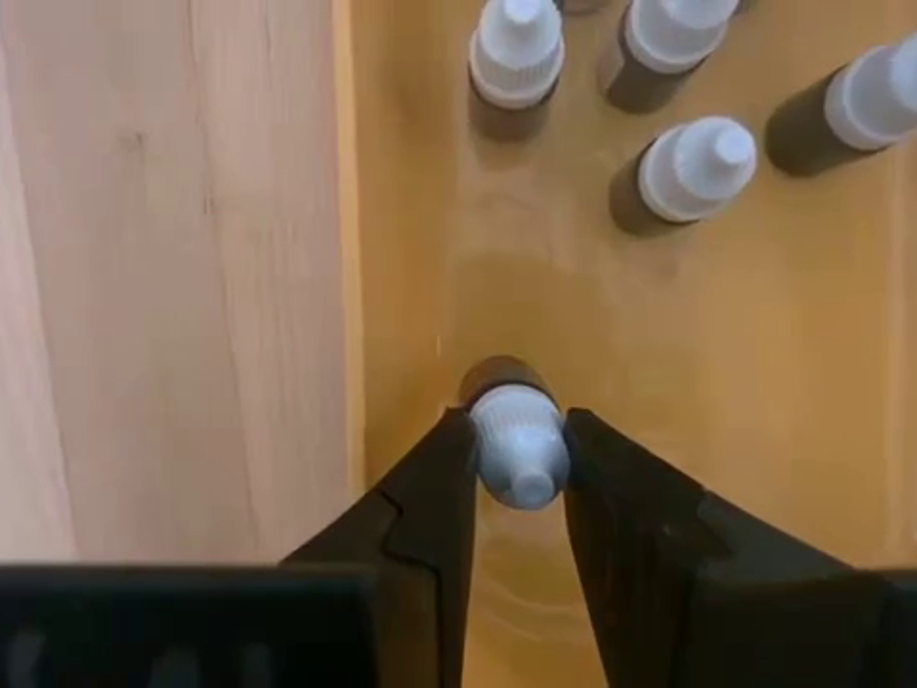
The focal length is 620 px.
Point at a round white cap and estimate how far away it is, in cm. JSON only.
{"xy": [702, 159], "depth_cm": 10.5}
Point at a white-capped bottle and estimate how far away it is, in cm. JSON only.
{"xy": [883, 96], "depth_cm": 10.8}
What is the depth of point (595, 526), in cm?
8.4
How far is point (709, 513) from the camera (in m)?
0.067
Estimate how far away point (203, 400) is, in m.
0.153
